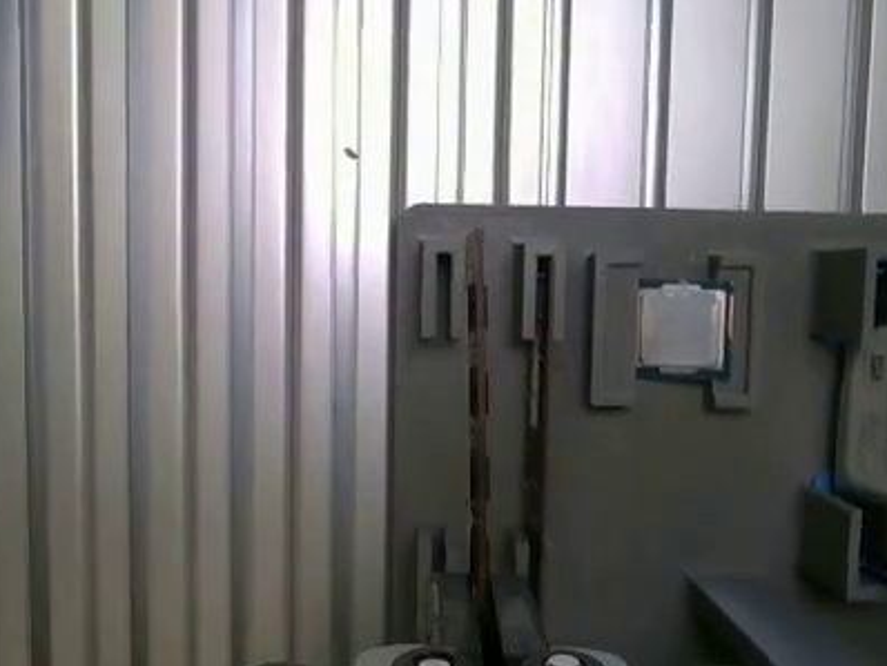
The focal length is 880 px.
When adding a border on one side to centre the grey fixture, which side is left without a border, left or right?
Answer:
left
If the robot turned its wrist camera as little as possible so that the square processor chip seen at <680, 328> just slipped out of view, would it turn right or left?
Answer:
left
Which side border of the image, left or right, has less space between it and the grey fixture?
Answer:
right
